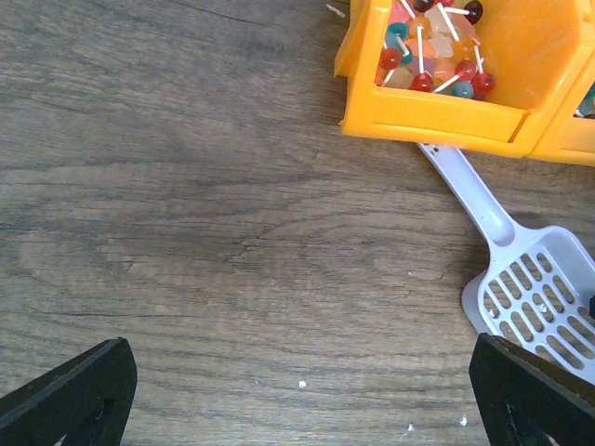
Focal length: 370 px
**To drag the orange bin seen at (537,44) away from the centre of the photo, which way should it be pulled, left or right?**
Right.

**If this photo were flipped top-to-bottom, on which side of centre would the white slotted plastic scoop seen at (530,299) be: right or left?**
Right.

